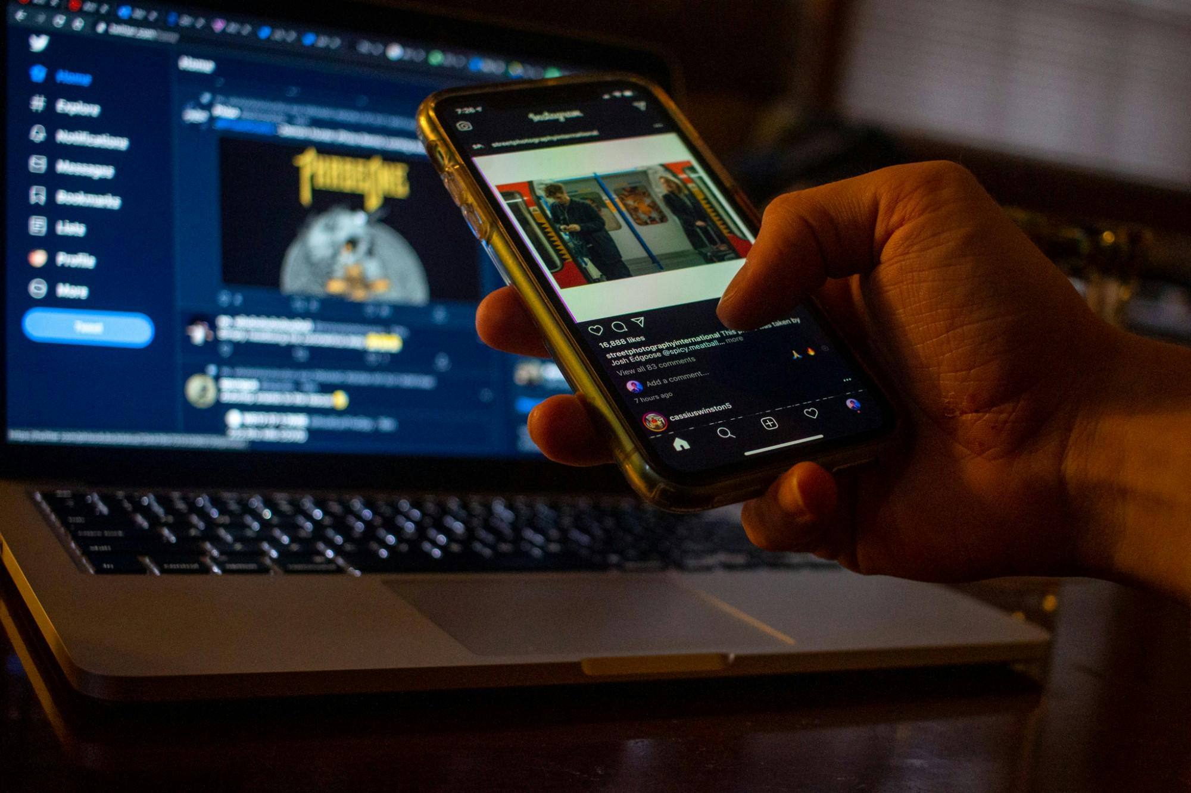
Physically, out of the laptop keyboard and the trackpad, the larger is the laptop keyboard.
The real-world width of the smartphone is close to 7.3 cm.
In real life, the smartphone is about 15.0 cm long.
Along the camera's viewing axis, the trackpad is 38.0 cm out.
